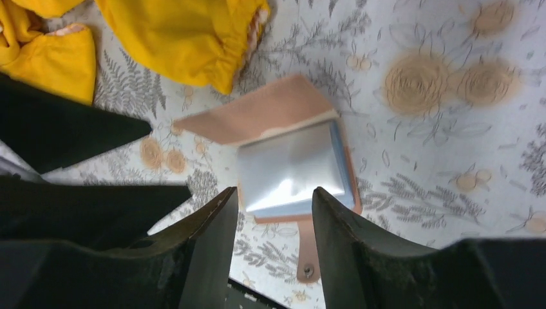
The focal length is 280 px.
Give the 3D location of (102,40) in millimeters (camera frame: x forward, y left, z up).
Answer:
(337, 212, 144)

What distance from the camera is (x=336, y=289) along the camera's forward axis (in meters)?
0.088

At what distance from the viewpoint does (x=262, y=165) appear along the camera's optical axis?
0.241 m

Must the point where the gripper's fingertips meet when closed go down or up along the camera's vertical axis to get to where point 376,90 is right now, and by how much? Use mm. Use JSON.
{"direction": "up", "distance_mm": 69}

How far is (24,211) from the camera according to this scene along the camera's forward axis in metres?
0.115

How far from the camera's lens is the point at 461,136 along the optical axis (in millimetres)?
190

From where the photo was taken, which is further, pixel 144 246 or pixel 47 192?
pixel 47 192

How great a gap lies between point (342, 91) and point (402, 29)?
58 mm

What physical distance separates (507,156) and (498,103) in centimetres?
3.5

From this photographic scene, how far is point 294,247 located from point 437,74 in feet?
0.619

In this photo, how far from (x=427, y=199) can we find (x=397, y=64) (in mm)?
102

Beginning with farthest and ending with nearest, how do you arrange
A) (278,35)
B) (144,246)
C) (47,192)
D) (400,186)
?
(278,35)
(400,186)
(47,192)
(144,246)

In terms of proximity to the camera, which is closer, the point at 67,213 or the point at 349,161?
the point at 67,213

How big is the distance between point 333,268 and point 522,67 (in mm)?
178

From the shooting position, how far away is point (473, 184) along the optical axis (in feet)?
0.630

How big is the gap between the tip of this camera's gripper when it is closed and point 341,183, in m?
0.084

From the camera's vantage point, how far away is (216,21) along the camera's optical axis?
24.7 centimetres

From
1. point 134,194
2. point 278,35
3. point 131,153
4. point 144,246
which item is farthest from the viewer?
point 131,153

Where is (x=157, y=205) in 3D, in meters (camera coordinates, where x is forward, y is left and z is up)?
(0.154, 0.066, -0.027)

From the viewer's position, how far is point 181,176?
32.0 cm

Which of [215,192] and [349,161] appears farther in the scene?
[215,192]

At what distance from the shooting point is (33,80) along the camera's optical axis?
38.9 cm

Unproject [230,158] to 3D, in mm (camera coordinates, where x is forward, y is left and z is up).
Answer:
(283, 45, 0)

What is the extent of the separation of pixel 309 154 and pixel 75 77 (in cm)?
32.4

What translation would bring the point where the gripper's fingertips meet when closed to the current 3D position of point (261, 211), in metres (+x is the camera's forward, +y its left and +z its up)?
(0.098, 0.011, -0.029)

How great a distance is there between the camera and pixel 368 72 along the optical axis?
209 mm

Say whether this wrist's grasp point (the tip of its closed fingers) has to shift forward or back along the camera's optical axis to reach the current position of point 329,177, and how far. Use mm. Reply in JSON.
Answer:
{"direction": "forward", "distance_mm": 66}
